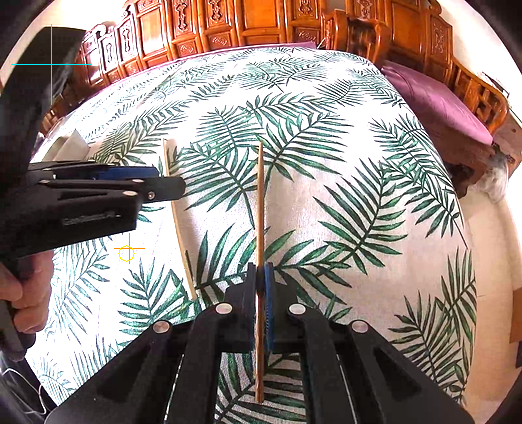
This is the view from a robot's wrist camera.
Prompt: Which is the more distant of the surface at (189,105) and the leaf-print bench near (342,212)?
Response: The surface at (189,105) sits farther back.

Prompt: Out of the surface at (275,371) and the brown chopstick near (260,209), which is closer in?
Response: Looks like the surface at (275,371).

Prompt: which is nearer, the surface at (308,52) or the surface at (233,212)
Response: the surface at (233,212)

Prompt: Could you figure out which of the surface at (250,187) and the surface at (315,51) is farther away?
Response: The surface at (315,51), by depth.

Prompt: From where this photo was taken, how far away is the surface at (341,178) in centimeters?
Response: I'd say 16.1 cm.

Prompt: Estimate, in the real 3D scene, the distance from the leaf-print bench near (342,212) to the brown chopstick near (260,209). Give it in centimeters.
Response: Just about 6.3 cm.

